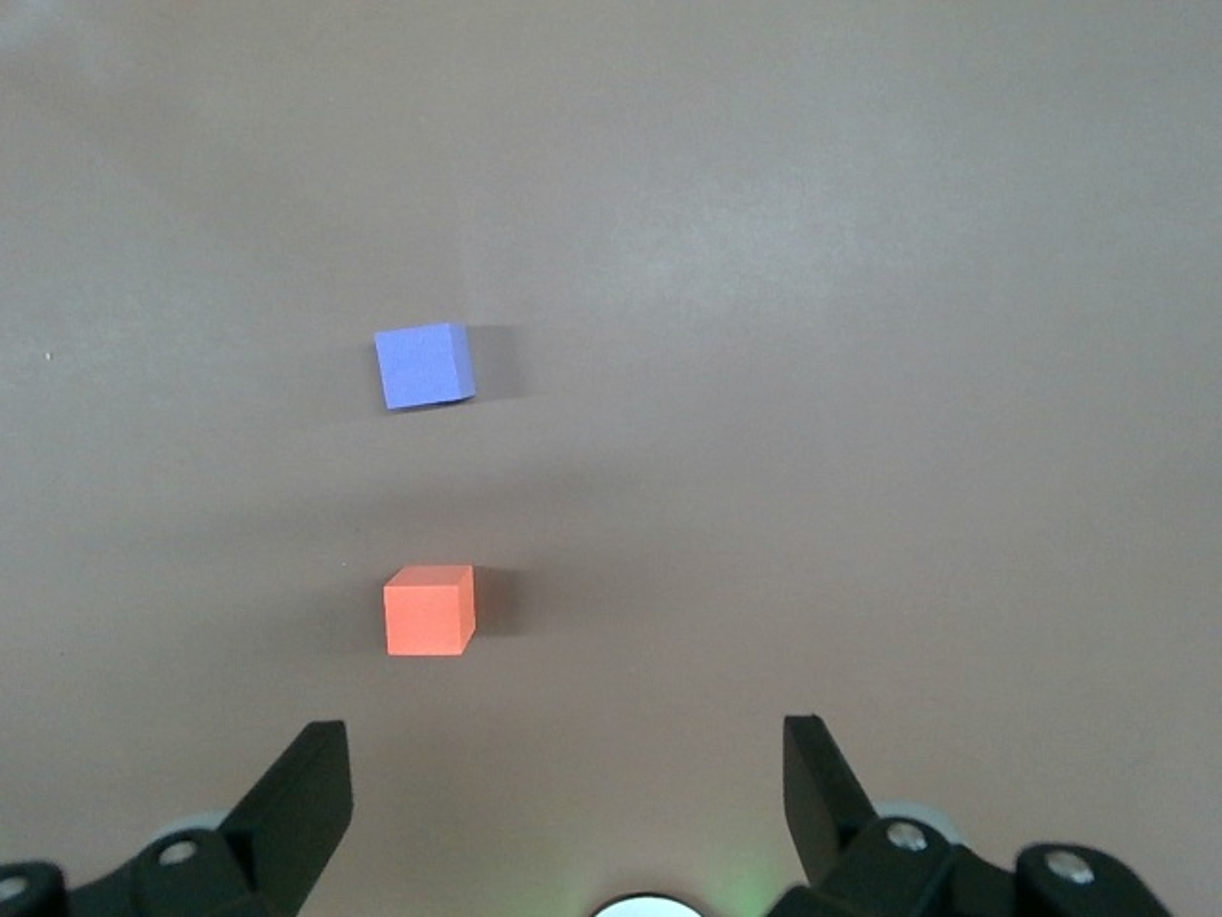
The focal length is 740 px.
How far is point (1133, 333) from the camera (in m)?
0.62
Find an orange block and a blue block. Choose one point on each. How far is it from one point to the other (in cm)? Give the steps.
Orange block: at (430, 600), depth ≈ 61.1 cm
Blue block: at (422, 362), depth ≈ 58.3 cm
Gap in the image plane ≈ 19.4 cm
Depth gap = 61.1 - 58.3 = 2.8 cm
Straight-line distance = sqrt(gap in the image plane^2 + depth gap^2) = sqrt(19.4^2 + 2.8^2) = 19.6 cm
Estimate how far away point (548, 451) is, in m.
0.65
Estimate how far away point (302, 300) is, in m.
0.63
